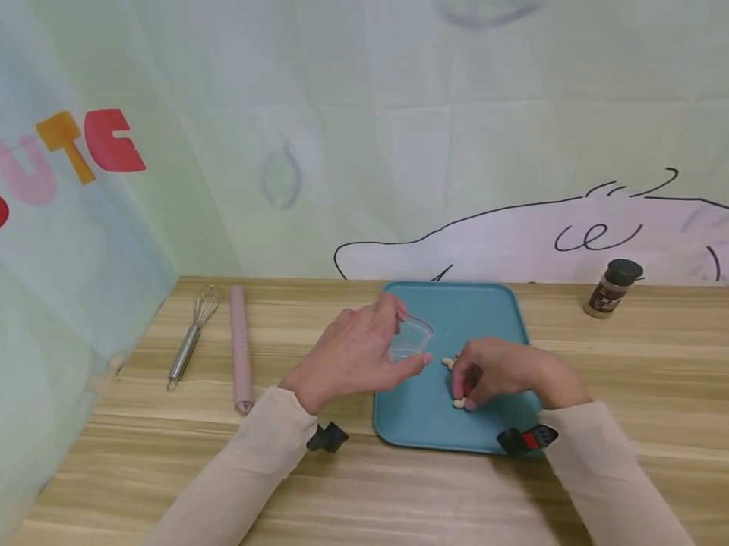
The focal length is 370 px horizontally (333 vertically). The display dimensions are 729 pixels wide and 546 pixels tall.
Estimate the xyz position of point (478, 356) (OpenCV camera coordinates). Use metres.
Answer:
(0.137, 0.113, 0.464)

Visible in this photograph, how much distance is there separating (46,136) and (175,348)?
0.37 m

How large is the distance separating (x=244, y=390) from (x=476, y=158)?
47.5 cm

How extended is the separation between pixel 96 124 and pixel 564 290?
0.76m

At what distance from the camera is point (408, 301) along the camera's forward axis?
61.9cm

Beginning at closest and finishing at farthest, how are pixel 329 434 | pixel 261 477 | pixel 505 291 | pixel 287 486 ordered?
pixel 261 477 → pixel 329 434 → pixel 287 486 → pixel 505 291

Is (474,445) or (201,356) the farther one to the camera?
(201,356)

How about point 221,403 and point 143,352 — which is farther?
point 143,352

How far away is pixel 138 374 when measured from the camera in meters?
0.54

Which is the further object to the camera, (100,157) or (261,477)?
(100,157)

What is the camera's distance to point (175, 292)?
671 millimetres

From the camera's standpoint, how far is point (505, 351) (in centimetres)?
43.3

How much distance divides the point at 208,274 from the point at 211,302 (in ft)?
0.27

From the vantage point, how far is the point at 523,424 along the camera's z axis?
1.609 ft

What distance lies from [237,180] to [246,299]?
0.776 feet

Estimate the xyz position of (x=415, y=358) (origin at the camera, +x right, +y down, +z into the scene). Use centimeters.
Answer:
(5.4, 10.3, 40.8)

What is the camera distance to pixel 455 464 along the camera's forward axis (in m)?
0.46

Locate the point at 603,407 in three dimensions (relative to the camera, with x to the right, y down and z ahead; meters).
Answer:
(0.230, 0.145, 0.380)

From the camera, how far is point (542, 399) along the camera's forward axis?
406 mm

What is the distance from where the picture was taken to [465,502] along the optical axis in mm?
422

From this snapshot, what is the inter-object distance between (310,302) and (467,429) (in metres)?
0.32

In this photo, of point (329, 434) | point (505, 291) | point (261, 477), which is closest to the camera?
point (261, 477)

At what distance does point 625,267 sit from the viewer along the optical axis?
55.5 centimetres
